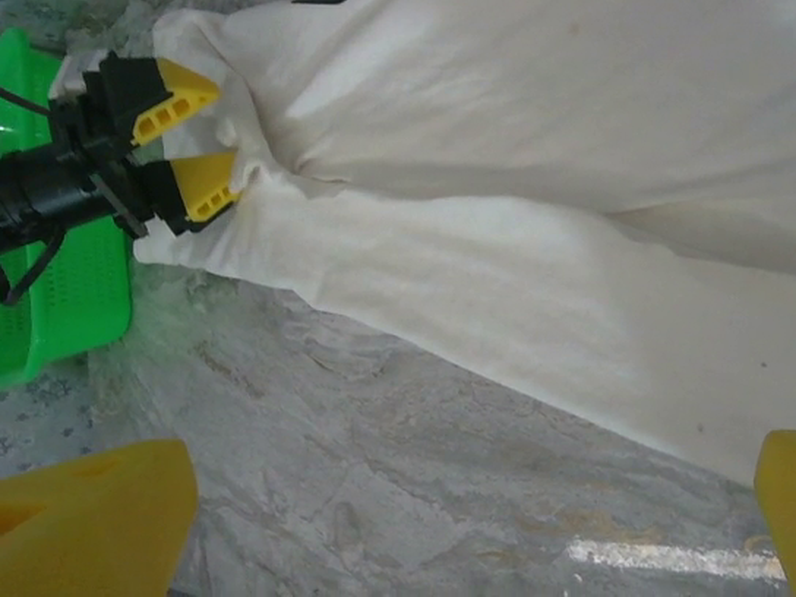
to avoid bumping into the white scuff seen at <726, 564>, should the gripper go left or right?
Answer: left
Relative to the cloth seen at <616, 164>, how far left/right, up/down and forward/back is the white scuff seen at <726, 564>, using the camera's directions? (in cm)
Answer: right 3.6, then down 16.4, then back 3.2
